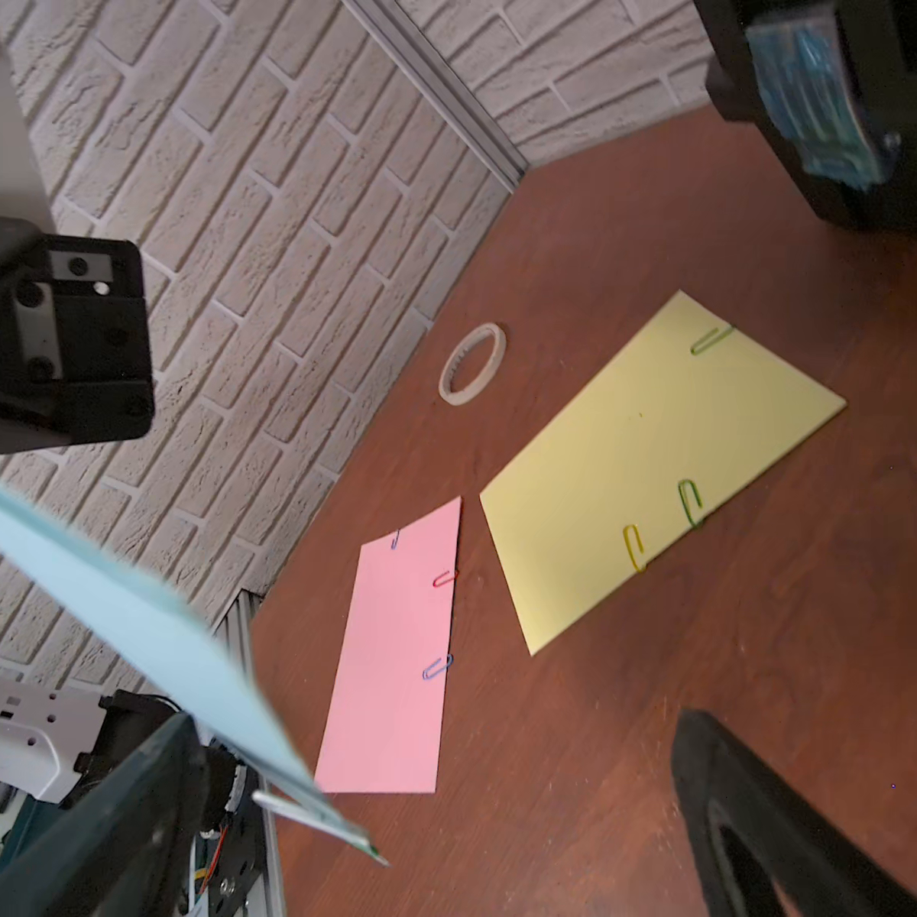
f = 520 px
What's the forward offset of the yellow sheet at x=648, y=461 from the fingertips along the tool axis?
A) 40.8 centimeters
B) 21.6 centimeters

B

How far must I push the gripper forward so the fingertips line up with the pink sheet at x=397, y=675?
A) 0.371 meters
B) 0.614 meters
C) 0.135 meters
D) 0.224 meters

D

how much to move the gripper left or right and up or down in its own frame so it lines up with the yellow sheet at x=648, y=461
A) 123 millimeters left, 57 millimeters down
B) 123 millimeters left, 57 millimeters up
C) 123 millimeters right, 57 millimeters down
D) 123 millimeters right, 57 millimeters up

C

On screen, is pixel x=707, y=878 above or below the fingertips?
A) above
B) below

B

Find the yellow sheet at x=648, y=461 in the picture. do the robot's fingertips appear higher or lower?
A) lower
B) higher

A

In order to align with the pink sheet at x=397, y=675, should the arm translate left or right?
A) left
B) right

A

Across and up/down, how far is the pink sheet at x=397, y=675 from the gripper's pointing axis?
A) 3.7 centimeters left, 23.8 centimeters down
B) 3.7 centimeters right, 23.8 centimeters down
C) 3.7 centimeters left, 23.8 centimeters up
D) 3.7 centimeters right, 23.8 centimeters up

A

